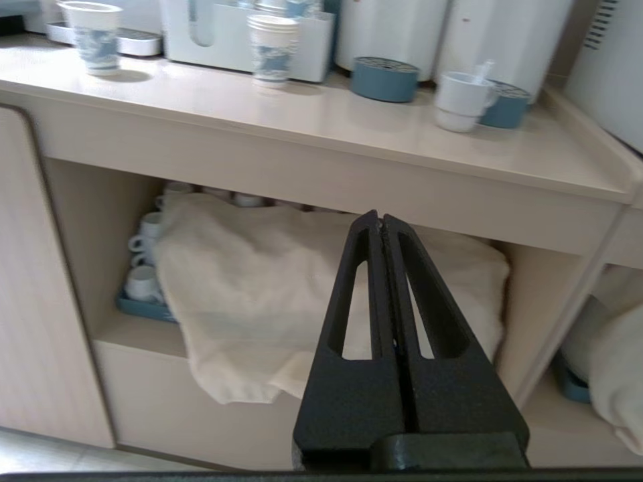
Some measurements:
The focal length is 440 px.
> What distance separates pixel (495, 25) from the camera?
Close to 729 mm.
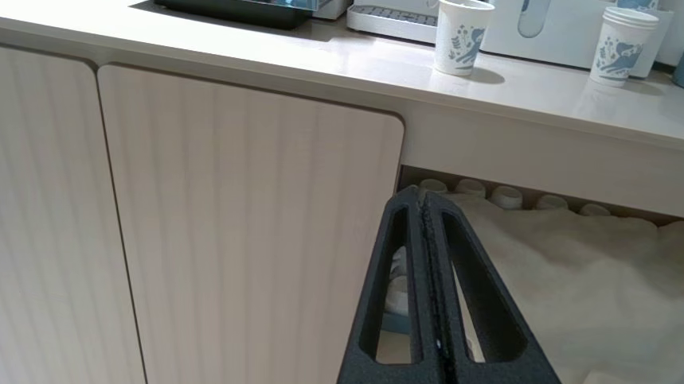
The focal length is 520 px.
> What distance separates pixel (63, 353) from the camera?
Close to 1018 mm.
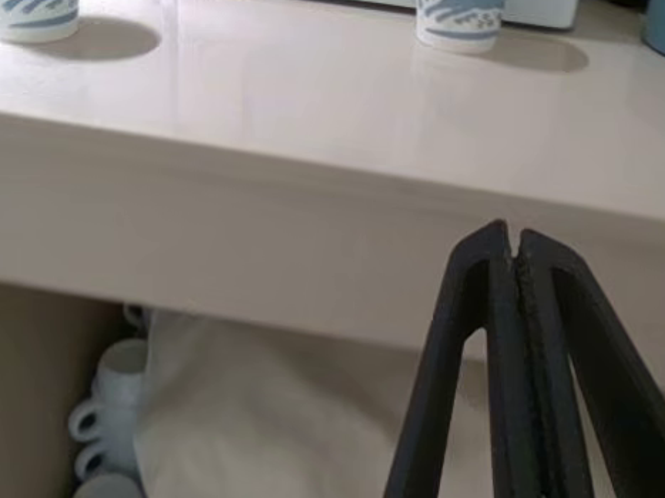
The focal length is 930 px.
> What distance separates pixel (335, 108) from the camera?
Close to 506 mm.
